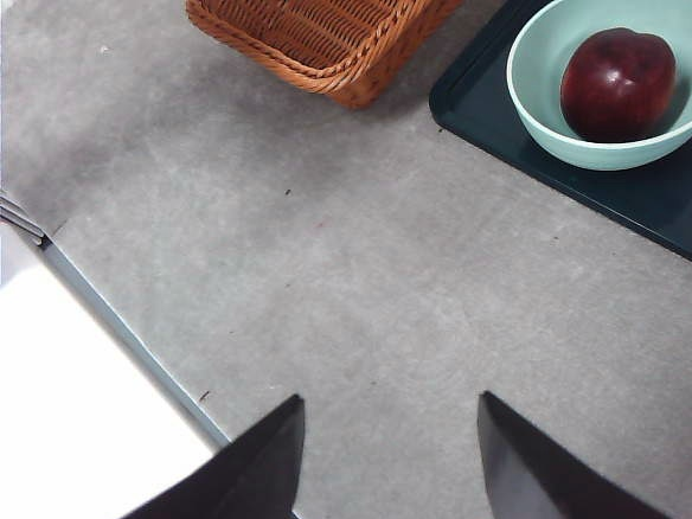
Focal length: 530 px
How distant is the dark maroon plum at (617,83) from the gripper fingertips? roughly 0.255m
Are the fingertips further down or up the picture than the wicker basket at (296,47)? down
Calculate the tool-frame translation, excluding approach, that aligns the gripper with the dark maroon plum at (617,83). 0.126m right / 0.067m up
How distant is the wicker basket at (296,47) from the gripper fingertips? roughly 0.404m
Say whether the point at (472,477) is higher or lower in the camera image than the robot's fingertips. lower
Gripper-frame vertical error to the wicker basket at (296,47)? 0.093m up
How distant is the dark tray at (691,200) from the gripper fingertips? roughly 0.270m
